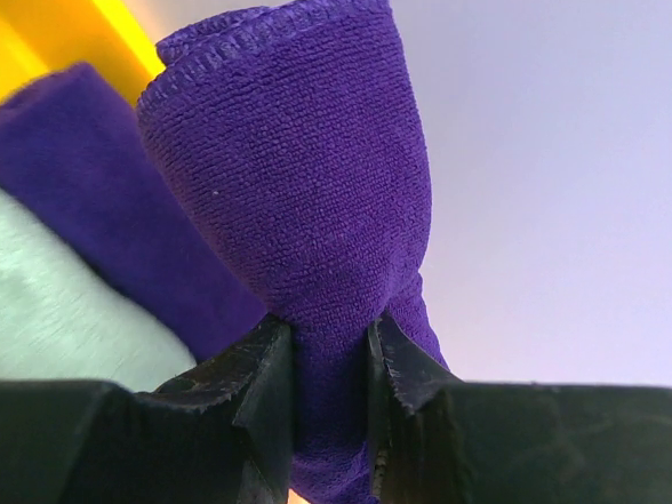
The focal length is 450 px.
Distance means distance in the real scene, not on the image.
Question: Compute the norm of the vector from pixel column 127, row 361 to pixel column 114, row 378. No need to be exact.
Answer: 1 cm

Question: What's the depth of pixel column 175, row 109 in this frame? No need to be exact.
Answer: 9 cm

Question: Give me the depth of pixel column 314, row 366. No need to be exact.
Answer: 11 cm

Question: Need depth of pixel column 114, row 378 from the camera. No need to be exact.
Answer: 19 cm

